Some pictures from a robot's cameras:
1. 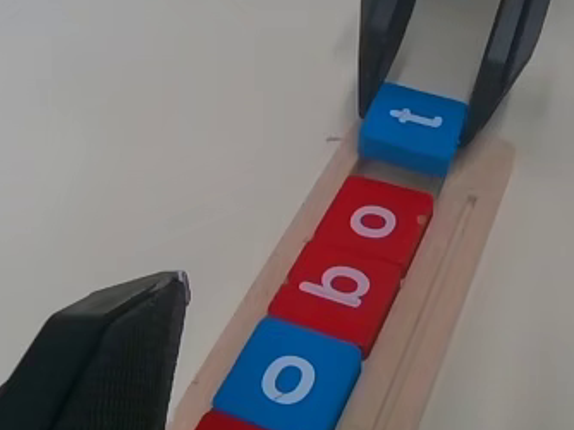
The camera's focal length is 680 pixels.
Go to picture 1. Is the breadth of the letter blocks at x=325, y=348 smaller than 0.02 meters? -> no
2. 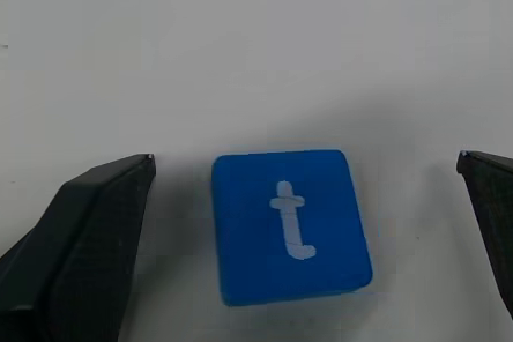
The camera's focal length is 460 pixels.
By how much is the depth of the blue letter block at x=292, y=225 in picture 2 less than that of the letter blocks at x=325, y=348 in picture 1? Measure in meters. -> 0.081 meters
